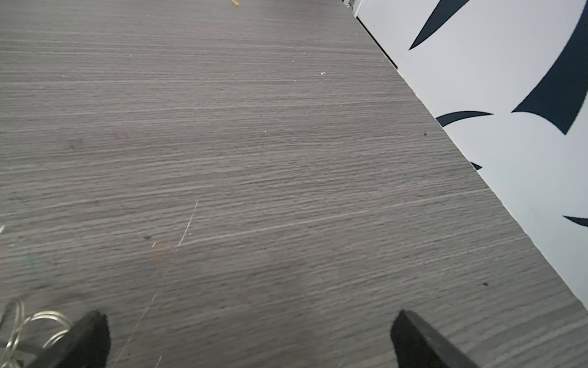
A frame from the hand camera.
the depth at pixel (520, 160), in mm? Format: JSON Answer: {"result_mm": 311}
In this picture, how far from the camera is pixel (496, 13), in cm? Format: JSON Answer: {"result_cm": 30.8}
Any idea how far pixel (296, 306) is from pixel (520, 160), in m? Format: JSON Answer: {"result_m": 0.271}
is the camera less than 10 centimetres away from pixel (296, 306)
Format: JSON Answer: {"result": false}
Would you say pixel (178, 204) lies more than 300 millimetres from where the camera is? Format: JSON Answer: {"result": false}
